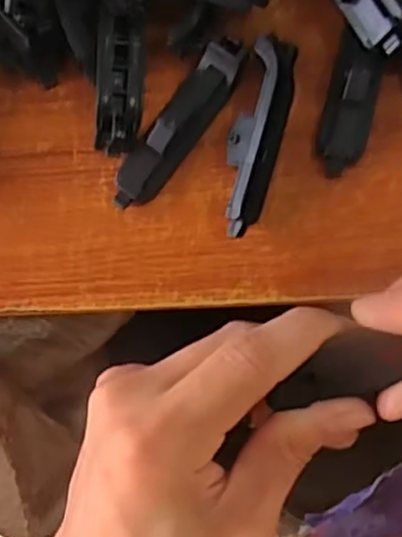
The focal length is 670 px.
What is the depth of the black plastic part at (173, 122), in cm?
26.0
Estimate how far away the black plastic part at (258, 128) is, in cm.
25.5
